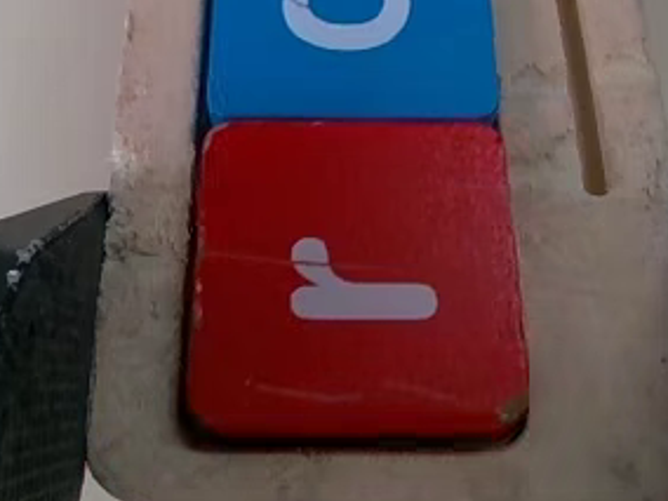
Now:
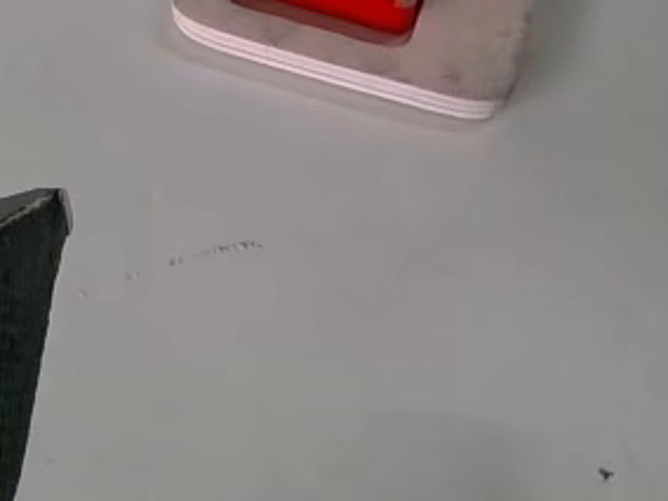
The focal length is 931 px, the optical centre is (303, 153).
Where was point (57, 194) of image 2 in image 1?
on the gripper
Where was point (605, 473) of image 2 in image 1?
out of view
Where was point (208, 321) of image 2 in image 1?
out of view
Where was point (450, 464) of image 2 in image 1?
out of view
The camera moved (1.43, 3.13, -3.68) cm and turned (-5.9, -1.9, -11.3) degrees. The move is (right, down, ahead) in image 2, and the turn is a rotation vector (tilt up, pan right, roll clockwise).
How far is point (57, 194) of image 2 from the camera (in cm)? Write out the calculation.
In image 1: it moves with the camera, so can't triangulate
Depth: about 10.0 cm
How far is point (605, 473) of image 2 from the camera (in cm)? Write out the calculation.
In image 1: out of view, so can't triangulate
Depth: about 13.2 cm
